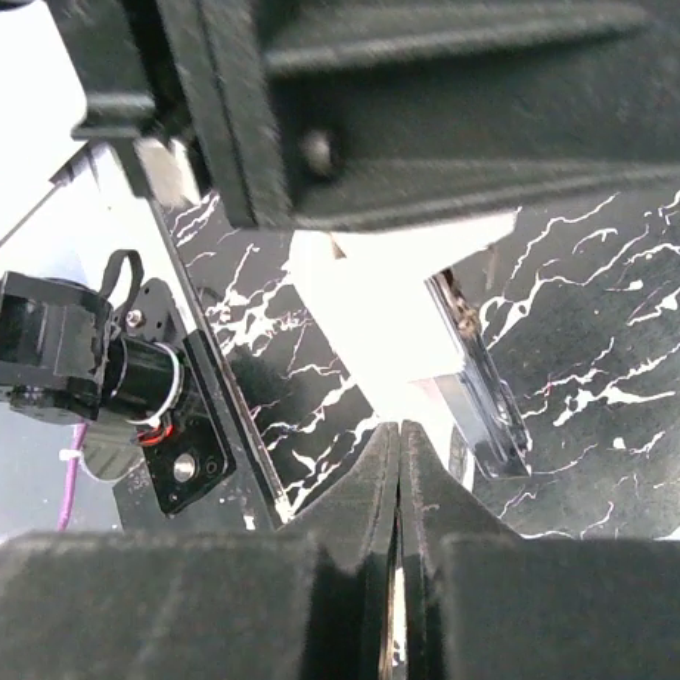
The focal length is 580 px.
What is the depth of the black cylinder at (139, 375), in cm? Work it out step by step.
True size ≈ 5.8 cm
Edge pixels: (135, 419), (143, 341)
Apparent size = √((143 − 135)² + (419 − 341)²) = 78 px
Depth = focal length × true size / apparent size = 580 × 5.8 / 78 = 43.1 cm
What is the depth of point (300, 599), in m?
0.03
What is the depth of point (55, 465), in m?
0.50
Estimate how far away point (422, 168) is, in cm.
8.7
